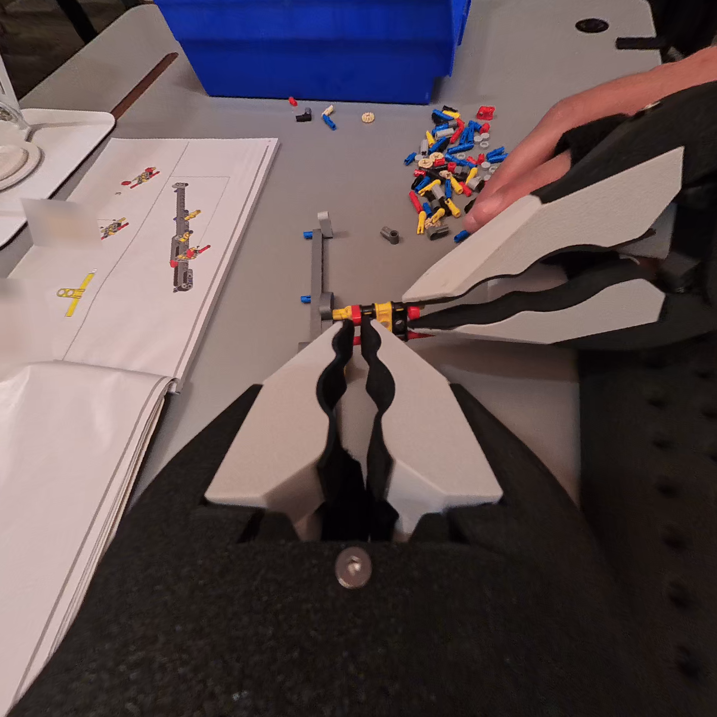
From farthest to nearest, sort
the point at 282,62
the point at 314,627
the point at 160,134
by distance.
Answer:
the point at 160,134
the point at 282,62
the point at 314,627

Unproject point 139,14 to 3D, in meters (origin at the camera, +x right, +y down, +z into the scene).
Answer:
(-0.354, -0.556, 0.486)

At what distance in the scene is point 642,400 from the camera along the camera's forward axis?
0.514 ft

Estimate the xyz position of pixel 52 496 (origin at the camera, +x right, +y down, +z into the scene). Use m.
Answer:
(-0.178, 0.080, 0.175)

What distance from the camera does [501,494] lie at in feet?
0.213

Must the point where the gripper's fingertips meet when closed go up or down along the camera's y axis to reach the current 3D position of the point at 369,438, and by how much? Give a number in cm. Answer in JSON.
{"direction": "down", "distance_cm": 6.3}

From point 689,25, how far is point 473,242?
103.4 centimetres

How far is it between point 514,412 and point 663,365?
3.10 inches

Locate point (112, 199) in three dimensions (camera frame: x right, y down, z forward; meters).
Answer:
(-0.238, -0.154, 0.291)

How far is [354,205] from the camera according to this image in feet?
0.865

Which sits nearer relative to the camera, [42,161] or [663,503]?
[663,503]

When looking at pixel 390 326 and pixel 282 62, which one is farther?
pixel 282 62

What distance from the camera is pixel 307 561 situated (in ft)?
0.165

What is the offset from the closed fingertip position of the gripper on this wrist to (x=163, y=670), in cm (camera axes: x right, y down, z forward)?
(-2.6, 5.5, -11.3)

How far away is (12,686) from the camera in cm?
14.4

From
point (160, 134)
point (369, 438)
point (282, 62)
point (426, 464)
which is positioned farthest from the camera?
point (160, 134)

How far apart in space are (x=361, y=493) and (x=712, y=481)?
0.544 feet

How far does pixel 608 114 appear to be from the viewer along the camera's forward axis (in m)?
0.121

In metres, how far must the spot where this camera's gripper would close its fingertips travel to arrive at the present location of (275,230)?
0.160

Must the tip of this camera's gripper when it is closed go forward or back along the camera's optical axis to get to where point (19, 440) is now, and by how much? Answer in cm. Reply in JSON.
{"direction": "forward", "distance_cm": 3.4}

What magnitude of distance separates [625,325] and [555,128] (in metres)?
0.087

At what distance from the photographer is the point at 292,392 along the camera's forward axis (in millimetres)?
93

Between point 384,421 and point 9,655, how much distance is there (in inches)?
9.12

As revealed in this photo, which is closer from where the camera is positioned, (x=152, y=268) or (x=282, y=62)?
(x=152, y=268)

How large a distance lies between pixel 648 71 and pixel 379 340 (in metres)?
0.152

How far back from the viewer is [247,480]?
0.067 meters

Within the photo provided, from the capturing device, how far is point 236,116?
338 millimetres
